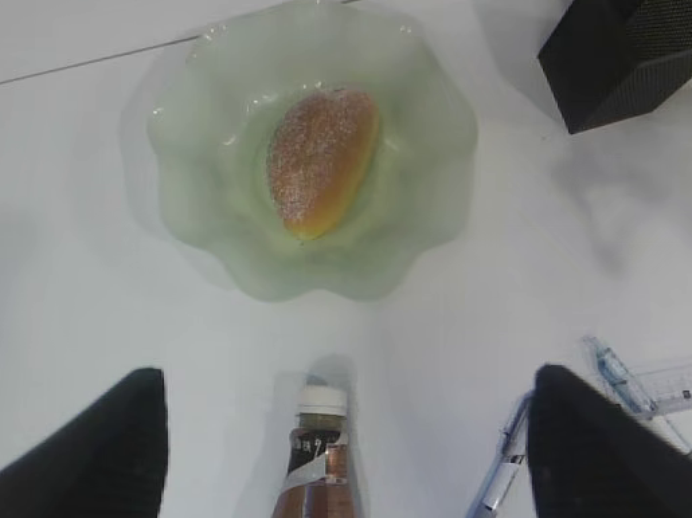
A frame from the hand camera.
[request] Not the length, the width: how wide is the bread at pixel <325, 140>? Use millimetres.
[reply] 67 mm
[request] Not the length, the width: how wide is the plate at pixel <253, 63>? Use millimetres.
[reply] 214 mm
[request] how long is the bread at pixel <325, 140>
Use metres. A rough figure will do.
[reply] 0.10 m
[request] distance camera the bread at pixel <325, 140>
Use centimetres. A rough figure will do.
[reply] 42 cm
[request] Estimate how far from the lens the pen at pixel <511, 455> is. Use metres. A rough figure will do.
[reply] 0.44 m
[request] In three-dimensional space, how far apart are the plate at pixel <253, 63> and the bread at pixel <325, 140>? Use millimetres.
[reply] 95 mm
